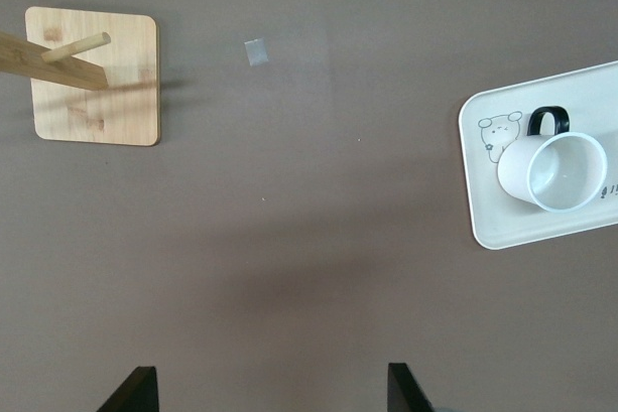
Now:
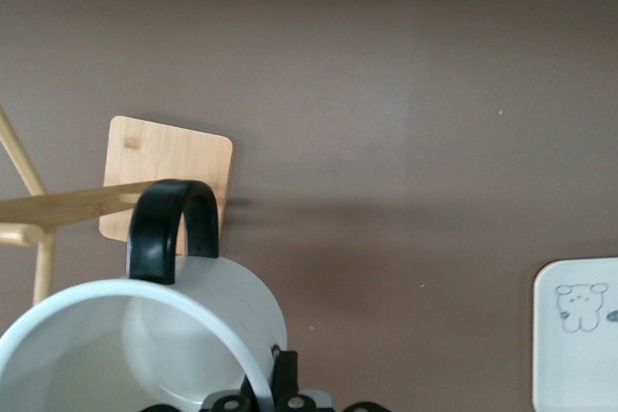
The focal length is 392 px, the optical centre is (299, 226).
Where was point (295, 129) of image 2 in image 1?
[215, 0]
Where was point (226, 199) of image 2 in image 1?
[159, 83]
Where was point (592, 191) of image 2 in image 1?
[497, 24]
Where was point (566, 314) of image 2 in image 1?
[490, 146]
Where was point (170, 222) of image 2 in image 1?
moved
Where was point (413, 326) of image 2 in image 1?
[357, 181]
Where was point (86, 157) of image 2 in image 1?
hidden
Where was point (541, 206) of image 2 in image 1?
[455, 45]
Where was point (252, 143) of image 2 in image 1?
[175, 21]
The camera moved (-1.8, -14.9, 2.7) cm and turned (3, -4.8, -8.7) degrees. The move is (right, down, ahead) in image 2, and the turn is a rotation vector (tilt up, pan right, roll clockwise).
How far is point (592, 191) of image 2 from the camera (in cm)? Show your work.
Same point in image 1: (497, 24)
Lens distortion: small
With the camera's turn undone = (497, 24) rotated by (-3, 4.8, 8.7) degrees = (563, 75)
Shift in y = 75 − 191 = -116 px
Pixels from centre = 75 − 226 = -151 px
Depth = (focal length × move down − pixels from centre × move ahead) / shift = (392 × (-14.9) − (-151) × 2.7) / (-116) = (-5840.8 − (-407.7)) / (-116) = -5433.1 / (-116) = 46.8 cm
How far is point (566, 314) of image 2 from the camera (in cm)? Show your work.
Same point in image 1: (490, 146)
Lens distortion: small
With the camera's turn undone = (490, 146) rotated by (-3, 4.8, 8.7) degrees = (540, 197)
Shift in y = 197 − 314 = -117 px
Pixels from centre = 197 − 226 = -29 px
Depth = (focal length × move down − pixels from centre × move ahead) / shift = (392 × (-14.9) − (-29) × 2.7) / (-117) = (-5840.8 − (-78.3)) / (-117) = -5762.5 / (-117) = 49.3 cm
